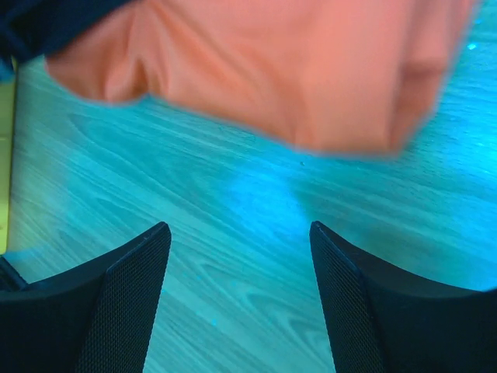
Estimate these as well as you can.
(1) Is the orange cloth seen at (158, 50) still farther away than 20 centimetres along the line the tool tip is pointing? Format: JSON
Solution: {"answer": false}
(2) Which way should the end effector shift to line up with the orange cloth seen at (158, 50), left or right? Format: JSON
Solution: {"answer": "left"}
